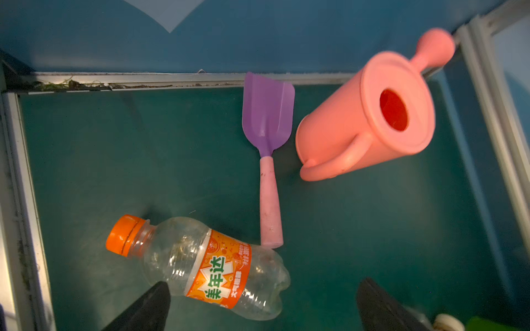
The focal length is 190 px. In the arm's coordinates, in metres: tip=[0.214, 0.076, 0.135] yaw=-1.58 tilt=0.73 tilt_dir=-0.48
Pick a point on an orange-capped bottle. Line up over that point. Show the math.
Orange-capped bottle: at (200, 269)
Spot straight below the gripper: (228, 262)
Error right in the image ≈ -0.022 m
Error up in the image ≈ -0.003 m
Image right, in the arm's axes = (cos(yaw), sin(yaw)) = (cos(-1.58), sin(-1.58)) = (-0.009, -1.000)
Image up, in the arm's axes = (-sin(yaw), cos(yaw)) = (1.000, -0.009)
Move = error right × image right + error up × image up = -0.022 × (-0.009, -1.000) + (-0.003) × (1.000, -0.009) = (-0.003, 0.022) m
Goal = tip + move = (0.214, 0.076) + (-0.003, 0.022) = (0.211, 0.098) m
Distance to move = √((-0.003)² + 0.022²) = 0.022 m
Lined up to begin with (within 0.02 m)? 0.022 ≥ 0.02, so no
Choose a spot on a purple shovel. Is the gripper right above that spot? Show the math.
Purple shovel: at (268, 114)
Spot straight below the gripper: (228, 262)
Error right in the image ≈ 0.060 m
Error up in the image ≈ 0.162 m
Image right, in the arm's axes = (cos(yaw), sin(yaw)) = (cos(-1.58), sin(-1.58)) = (-0.009, -1.000)
Image up, in the arm's axes = (-sin(yaw), cos(yaw)) = (1.000, -0.009)
Move = error right × image right + error up × image up = 0.060 × (-0.009, -1.000) + 0.162 × (1.000, -0.009) = (0.161, -0.061) m
Goal = tip + move = (0.214, 0.076) + (0.161, -0.061) = (0.375, 0.015) m
Distance to move = √(0.161² + (-0.061)²) = 0.172 m
Lined up (within 0.02 m)? 0.172 ≥ 0.02, so no
